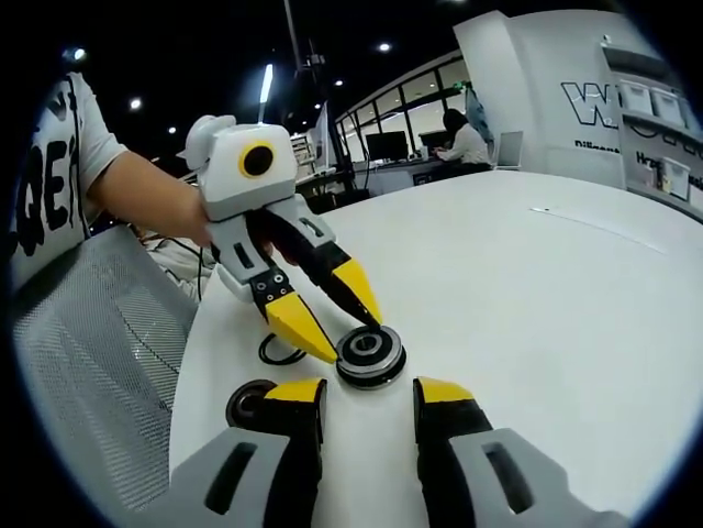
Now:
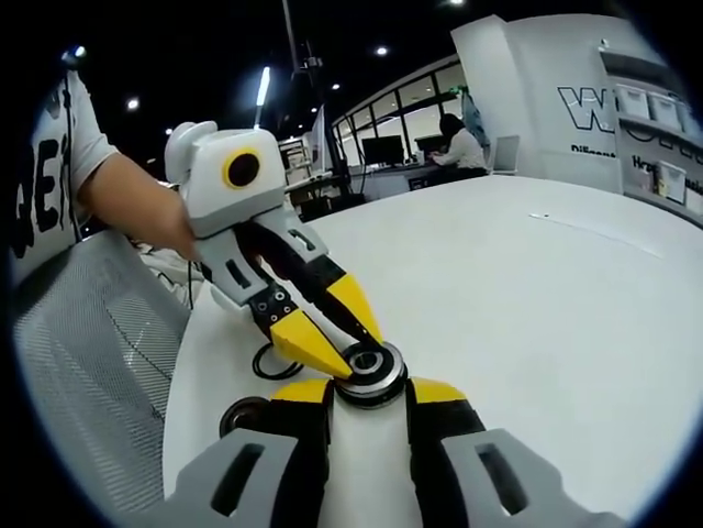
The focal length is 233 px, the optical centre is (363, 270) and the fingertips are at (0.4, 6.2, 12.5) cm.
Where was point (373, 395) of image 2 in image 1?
[372, 375]
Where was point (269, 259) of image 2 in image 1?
[279, 245]
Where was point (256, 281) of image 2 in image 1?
[259, 263]
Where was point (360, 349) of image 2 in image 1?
[363, 332]
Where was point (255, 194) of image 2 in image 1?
[268, 183]
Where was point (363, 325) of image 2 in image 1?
[364, 305]
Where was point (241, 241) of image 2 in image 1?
[250, 228]
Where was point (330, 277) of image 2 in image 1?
[336, 261]
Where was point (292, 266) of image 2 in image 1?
[301, 251]
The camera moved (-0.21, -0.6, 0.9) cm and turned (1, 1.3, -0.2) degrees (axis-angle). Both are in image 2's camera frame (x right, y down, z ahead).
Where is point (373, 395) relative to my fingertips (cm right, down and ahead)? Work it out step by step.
In image 1: (372, 375)
Lens distortion: too large to triangulate
Depth ≈ 11.5 cm
Right of the camera ≈ 0.6 cm
Down from the camera ≈ 6.9 cm
Offset = (right, down, depth) - fingertips = (0.6, 6.9, 11.5) - (0.4, 6.2, 12.5) = (0.2, 0.7, -1.0) cm
Would the fingertips close on that exact spot? yes
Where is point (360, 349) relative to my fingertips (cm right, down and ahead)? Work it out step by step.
In image 1: (363, 332)
Lens distortion: too large to triangulate
Depth ≈ 13.9 cm
Right of the camera ≈ -0.2 cm
Down from the camera ≈ 4.9 cm
Offset = (right, down, depth) - fingertips = (-0.2, 4.9, 13.9) - (0.4, 6.2, 12.5) = (-0.6, -1.3, 1.4) cm
Would the fingertips close on that exact spot? maybe
